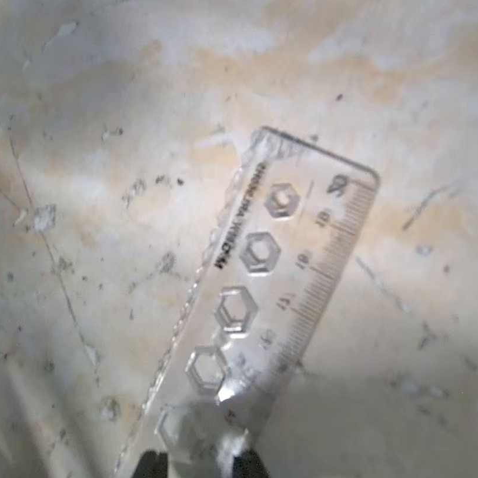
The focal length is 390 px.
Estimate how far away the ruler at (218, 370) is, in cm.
9.9
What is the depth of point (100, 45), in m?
0.117
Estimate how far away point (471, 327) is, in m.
0.080
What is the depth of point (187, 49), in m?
0.106
